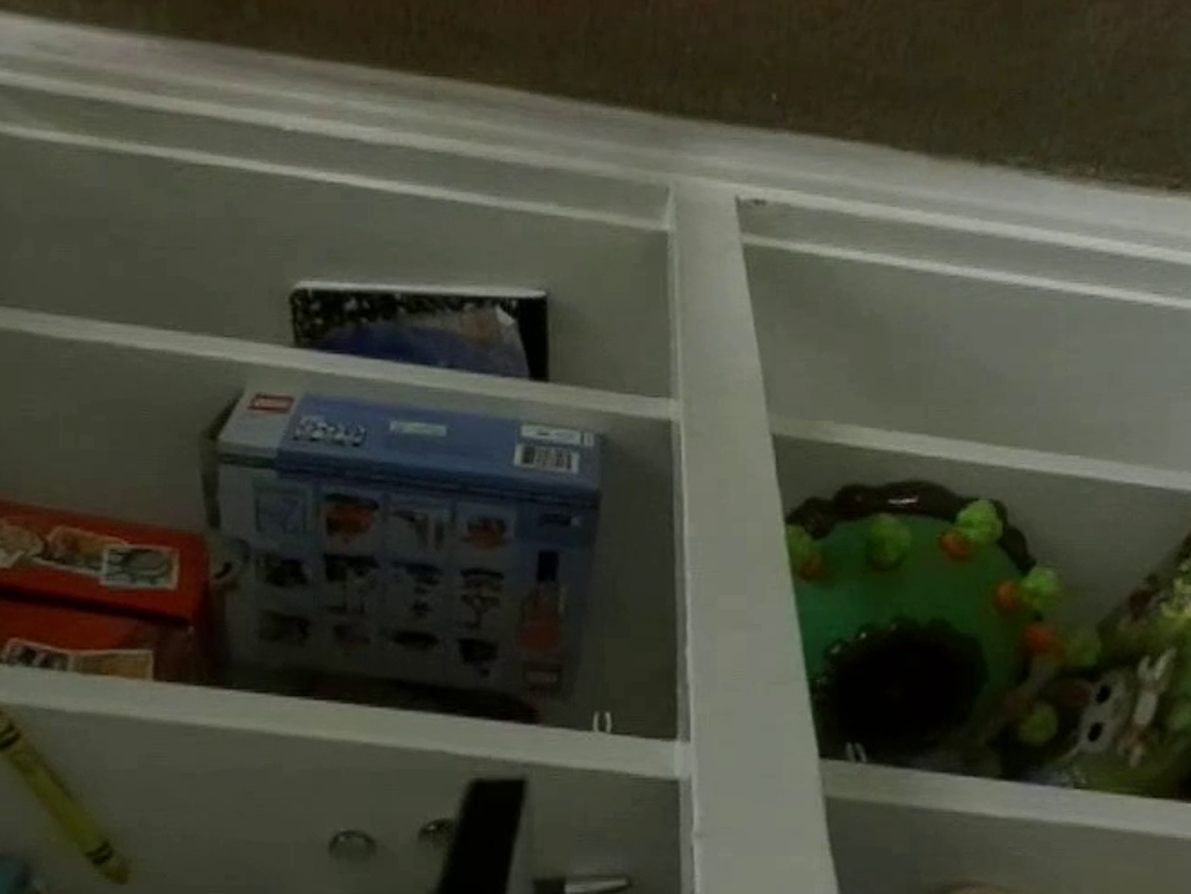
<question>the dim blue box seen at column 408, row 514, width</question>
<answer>19.1 cm</answer>
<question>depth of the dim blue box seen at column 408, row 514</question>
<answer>66.8 cm</answer>
